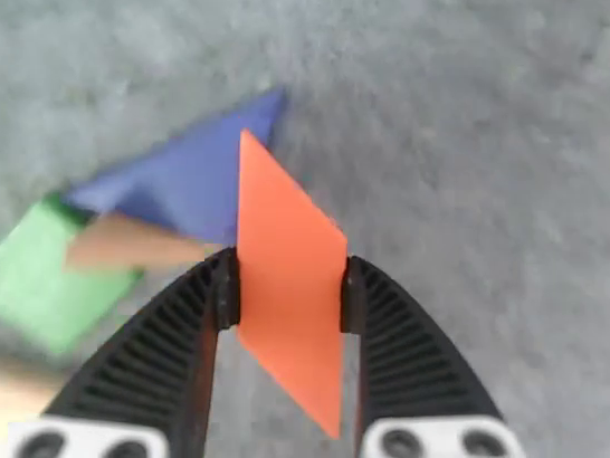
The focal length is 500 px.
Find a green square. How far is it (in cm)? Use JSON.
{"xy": [43, 274], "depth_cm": 14.9}
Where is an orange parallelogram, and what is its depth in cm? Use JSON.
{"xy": [288, 292], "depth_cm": 12.2}
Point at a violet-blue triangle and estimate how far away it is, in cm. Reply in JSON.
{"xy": [188, 184], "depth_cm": 15.0}
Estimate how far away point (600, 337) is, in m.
0.182
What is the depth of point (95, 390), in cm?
8.1
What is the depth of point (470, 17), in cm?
15.0
